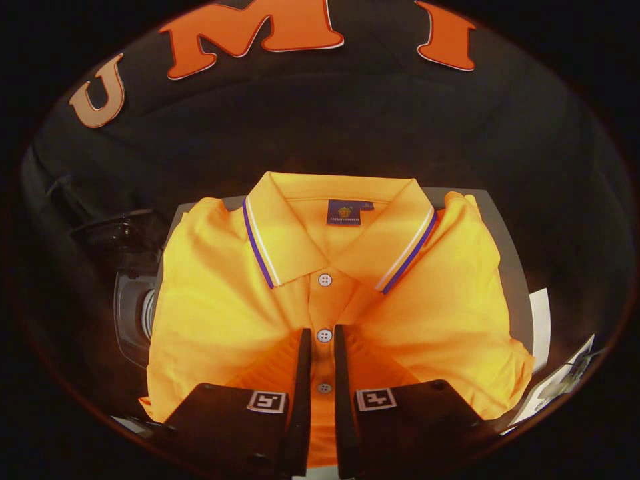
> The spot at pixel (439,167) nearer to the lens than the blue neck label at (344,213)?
Nope
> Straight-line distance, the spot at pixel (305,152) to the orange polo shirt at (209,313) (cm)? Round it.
50 centimetres
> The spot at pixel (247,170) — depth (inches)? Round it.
22 inches
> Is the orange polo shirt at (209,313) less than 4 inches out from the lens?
Nope
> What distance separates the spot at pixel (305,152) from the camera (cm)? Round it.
53 centimetres
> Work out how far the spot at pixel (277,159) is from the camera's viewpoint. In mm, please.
546 millimetres
